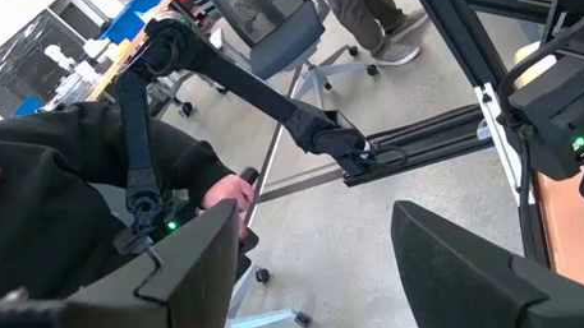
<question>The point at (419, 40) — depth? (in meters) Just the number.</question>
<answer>2.47</answer>
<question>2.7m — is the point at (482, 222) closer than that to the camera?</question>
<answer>yes</answer>
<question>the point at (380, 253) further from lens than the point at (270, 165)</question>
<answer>no</answer>
